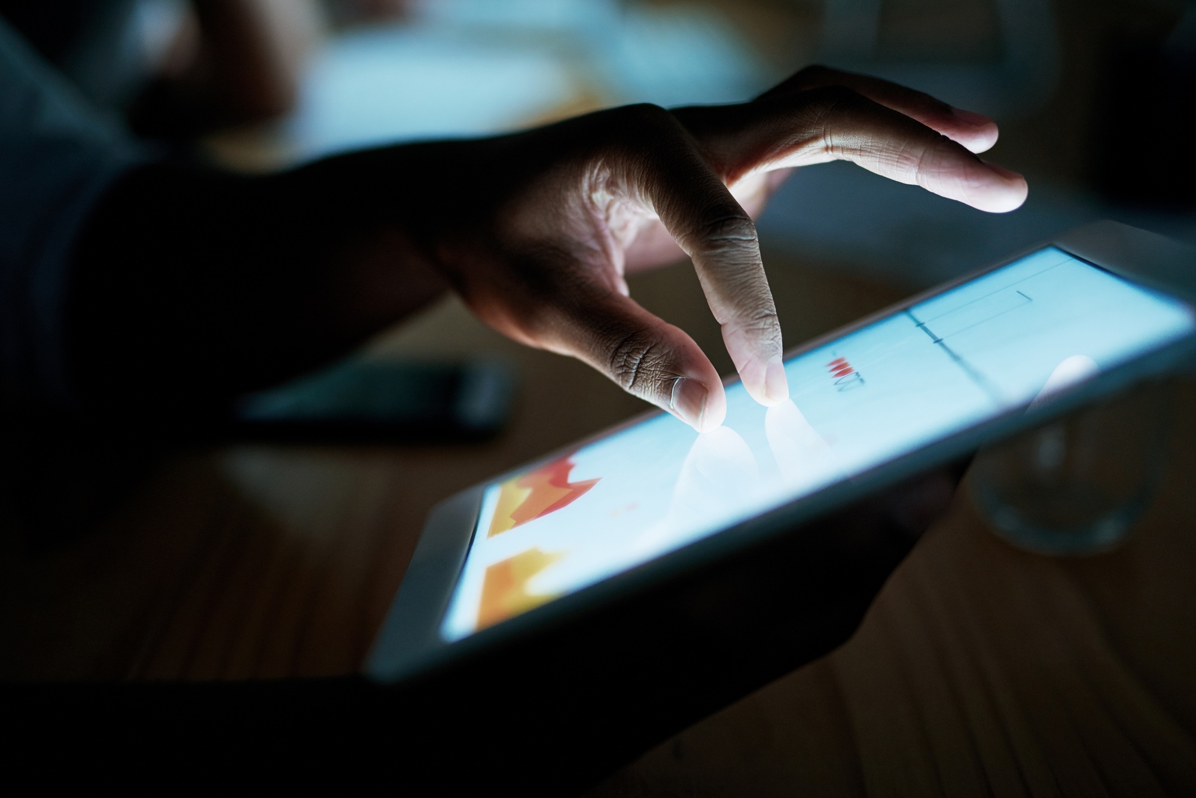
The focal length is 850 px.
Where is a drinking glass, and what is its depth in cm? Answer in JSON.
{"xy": [1076, 475], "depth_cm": 34.7}
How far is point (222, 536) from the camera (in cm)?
34.8
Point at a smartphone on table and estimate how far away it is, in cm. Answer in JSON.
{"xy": [383, 403], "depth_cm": 40.4}
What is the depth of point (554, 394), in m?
0.420
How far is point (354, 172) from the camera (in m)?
0.359
